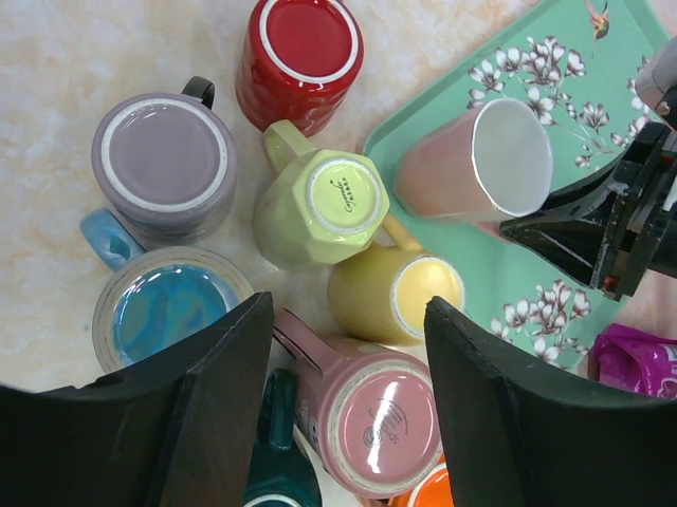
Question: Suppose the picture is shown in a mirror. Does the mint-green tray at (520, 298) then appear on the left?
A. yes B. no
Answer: A

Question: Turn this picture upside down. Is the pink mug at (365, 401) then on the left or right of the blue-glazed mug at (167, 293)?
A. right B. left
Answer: B

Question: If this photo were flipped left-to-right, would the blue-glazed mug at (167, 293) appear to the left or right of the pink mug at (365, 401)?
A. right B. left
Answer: A

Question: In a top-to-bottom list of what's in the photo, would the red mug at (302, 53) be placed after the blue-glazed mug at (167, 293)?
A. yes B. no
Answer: B

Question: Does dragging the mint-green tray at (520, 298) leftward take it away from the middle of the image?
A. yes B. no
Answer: B

